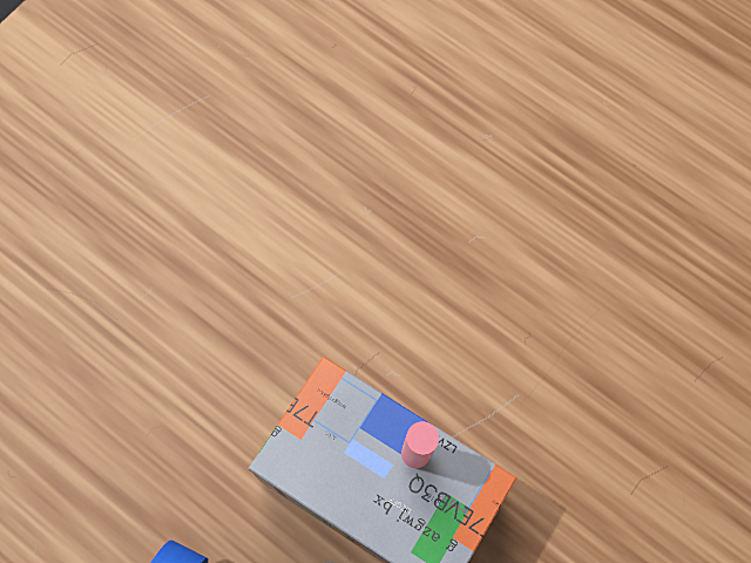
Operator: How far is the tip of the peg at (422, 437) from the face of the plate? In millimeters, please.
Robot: 34
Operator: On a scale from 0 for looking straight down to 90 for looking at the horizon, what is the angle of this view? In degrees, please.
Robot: 18
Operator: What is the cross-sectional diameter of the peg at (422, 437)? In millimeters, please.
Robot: 9
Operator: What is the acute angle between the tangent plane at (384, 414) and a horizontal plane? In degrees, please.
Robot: 0
